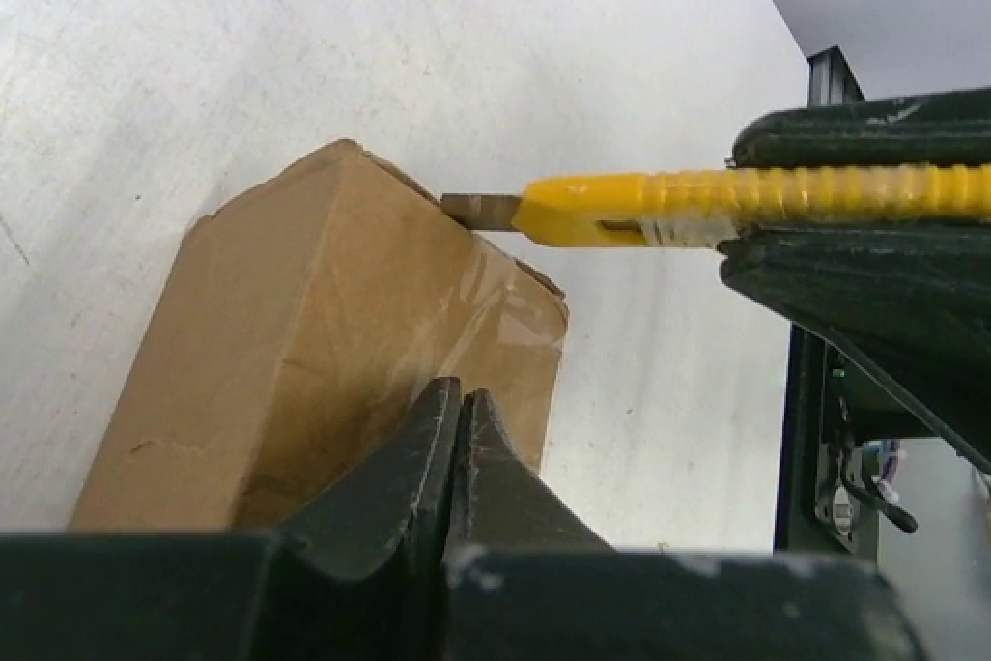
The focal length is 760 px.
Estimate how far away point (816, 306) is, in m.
0.131
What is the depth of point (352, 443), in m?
0.134
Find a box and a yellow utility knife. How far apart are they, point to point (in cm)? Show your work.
Box: pixel (315, 302), depth ~ 13.1 cm
Yellow utility knife: pixel (679, 209), depth ~ 13.3 cm
Offset across the image ~ 6.5 cm
Depth offset = 13.3 - 13.1 = 0.2 cm
Total distance = sqrt(offset across the image**2 + depth offset**2) = sqrt(6.5**2 + 0.2**2) = 6.5 cm
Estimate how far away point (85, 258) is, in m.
0.174
